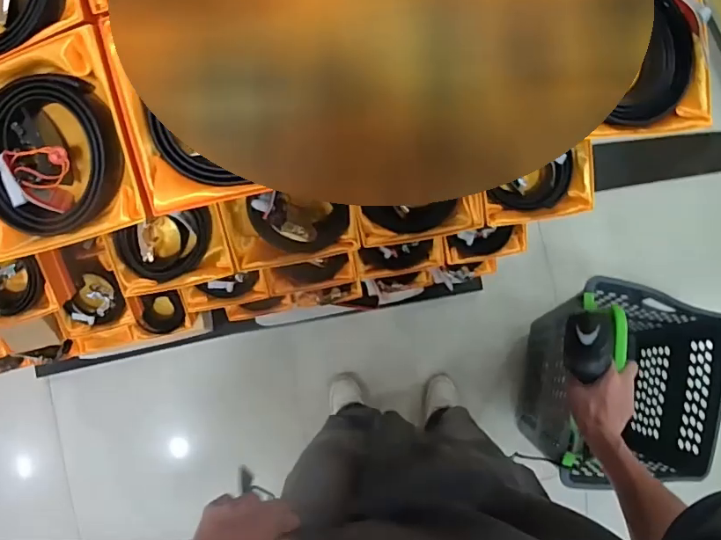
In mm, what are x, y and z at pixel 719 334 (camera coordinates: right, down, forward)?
(862, 130, 1075)

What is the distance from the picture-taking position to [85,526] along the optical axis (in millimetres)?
1484

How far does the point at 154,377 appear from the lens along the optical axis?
57.40 inches

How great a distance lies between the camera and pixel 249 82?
0.377 metres

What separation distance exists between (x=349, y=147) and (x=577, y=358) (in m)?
0.437

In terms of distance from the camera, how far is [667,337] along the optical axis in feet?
4.346

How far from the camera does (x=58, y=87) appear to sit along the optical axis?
342mm

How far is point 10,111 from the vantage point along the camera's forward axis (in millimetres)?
336

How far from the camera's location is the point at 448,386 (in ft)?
4.998

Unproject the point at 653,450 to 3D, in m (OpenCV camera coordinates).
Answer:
(0.806, 0.459, 1.248)

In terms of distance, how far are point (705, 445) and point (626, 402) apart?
639 mm

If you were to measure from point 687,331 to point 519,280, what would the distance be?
0.547 metres

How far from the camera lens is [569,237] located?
1578 mm

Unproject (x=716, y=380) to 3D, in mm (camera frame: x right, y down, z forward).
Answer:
(848, 232, 1053)

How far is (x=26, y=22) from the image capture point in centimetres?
31.1

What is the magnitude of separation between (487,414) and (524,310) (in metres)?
0.329
